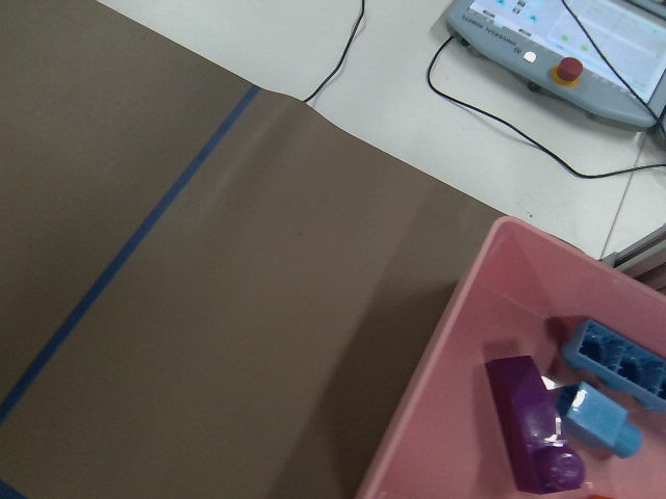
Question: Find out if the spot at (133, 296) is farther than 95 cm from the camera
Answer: no

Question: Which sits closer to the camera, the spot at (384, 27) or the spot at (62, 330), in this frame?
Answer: the spot at (62, 330)

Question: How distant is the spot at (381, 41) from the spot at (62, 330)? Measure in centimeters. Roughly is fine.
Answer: around 53 cm

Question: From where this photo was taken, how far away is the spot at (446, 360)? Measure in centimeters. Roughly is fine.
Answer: around 40 cm

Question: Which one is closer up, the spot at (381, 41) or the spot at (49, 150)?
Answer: the spot at (49, 150)

